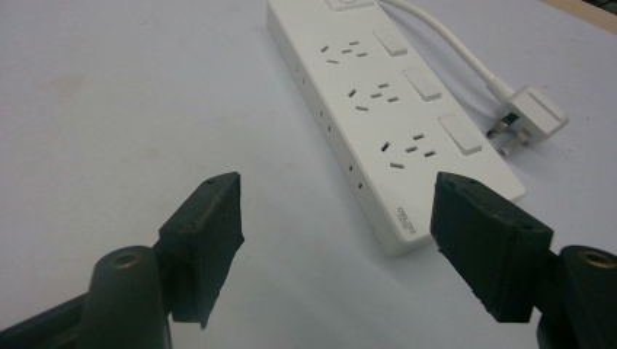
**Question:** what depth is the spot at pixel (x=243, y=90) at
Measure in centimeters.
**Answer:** 22.8 centimeters

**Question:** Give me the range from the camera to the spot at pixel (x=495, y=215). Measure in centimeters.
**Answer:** 7.2 centimeters

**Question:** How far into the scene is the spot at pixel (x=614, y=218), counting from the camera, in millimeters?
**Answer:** 204 millimeters

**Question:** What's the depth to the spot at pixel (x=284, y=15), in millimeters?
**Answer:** 237 millimeters

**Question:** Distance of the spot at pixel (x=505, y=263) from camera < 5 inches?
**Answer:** yep

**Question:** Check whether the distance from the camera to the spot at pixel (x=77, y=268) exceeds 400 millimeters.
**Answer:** nope

